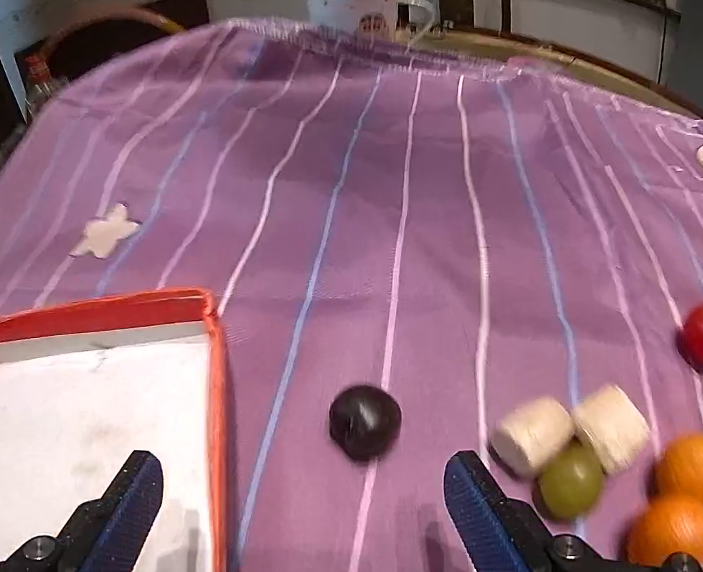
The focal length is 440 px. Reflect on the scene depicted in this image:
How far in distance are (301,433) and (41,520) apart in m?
0.122

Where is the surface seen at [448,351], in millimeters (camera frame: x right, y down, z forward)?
(44, 28, 192)

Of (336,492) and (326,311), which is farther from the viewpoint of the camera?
(326,311)

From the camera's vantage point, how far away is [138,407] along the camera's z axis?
0.570 feet

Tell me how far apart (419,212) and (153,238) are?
166mm

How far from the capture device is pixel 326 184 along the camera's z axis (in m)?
0.279

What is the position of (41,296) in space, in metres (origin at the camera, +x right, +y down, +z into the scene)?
(-0.196, 0.002, 0.231)

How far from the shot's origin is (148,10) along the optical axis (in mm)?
1199

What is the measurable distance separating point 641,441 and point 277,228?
216 millimetres

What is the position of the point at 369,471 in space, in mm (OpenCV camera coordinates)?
(8, 70, 156)

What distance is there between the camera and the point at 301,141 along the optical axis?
1.050 ft

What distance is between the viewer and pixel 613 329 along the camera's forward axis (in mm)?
200

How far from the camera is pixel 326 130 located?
13.26 inches

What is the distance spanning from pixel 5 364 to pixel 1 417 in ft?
0.120

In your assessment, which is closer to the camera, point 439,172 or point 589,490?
point 589,490

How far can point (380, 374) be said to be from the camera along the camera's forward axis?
18.5cm

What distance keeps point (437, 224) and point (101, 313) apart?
0.618ft

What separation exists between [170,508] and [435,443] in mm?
107

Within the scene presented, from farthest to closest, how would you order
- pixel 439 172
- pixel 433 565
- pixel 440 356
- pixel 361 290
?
pixel 439 172 > pixel 361 290 > pixel 440 356 > pixel 433 565

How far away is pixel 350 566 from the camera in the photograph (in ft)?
0.426

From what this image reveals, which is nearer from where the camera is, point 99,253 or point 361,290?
point 361,290

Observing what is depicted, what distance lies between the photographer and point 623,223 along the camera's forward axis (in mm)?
258

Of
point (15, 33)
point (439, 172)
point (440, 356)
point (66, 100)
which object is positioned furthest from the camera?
point (15, 33)
